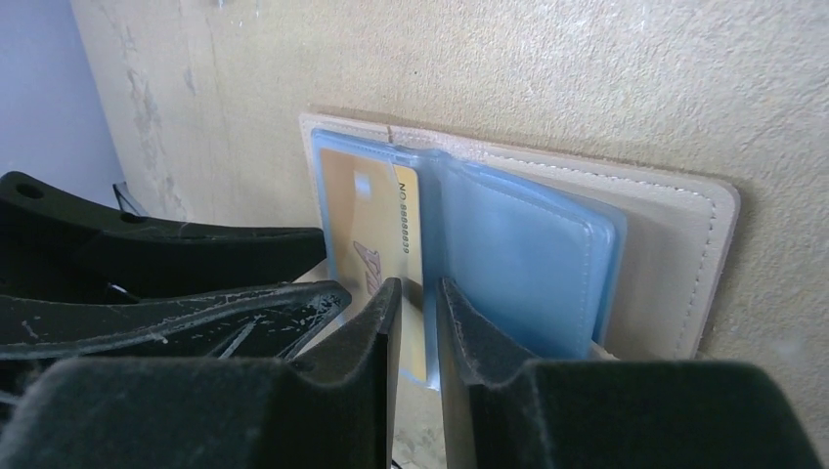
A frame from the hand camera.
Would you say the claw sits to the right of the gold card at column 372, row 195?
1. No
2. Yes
2. Yes
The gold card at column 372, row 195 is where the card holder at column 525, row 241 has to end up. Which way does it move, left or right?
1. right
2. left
2. left
